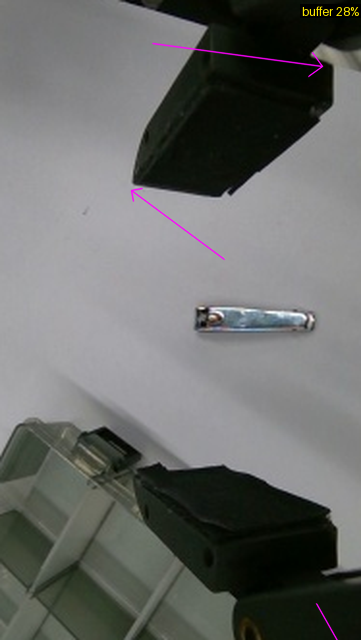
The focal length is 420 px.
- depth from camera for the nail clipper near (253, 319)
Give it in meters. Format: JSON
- {"answer_m": 0.205}
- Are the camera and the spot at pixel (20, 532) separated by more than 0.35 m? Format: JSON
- {"answer": false}
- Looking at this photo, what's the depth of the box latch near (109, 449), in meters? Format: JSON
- {"answer_m": 0.199}
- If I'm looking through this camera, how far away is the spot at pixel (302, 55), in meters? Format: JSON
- {"answer_m": 0.074}
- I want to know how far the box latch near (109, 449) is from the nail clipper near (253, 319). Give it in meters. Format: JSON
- {"answer_m": 0.094}
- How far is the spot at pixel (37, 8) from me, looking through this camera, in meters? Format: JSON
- {"answer_m": 0.294}
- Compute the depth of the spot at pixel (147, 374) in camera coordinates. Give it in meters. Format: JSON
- {"answer_m": 0.224}
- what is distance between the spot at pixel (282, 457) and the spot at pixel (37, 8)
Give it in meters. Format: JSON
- {"answer_m": 0.324}
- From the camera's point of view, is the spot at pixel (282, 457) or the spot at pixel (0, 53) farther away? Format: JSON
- {"answer": "spot at pixel (0, 53)"}
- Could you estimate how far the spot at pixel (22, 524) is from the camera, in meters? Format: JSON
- {"answer_m": 0.221}
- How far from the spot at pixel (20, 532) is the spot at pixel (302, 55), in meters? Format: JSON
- {"answer_m": 0.237}
